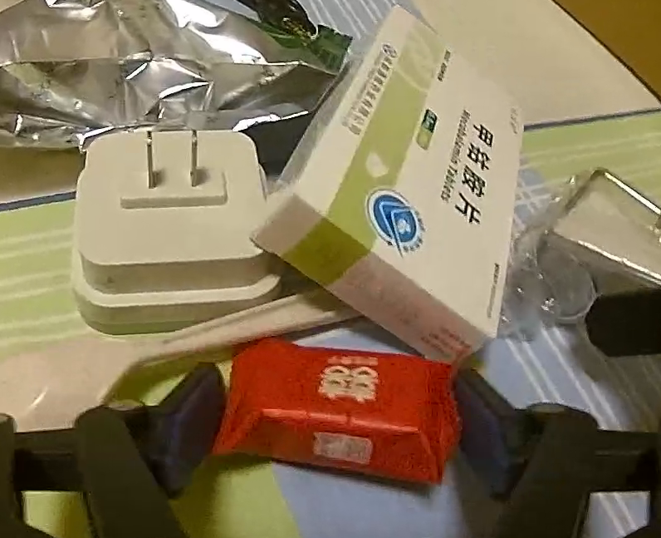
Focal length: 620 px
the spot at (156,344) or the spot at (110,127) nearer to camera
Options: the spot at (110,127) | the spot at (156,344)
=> the spot at (156,344)
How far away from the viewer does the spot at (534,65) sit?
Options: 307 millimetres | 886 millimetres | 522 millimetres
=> 307 millimetres
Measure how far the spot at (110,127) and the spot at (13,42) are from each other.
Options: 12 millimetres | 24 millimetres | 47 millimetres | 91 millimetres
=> 47 millimetres
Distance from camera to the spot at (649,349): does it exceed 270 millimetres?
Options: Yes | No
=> No
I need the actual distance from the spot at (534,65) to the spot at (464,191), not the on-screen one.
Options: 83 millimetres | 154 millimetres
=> 154 millimetres
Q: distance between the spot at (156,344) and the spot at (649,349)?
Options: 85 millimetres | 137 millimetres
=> 137 millimetres
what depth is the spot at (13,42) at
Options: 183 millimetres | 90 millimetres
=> 183 millimetres
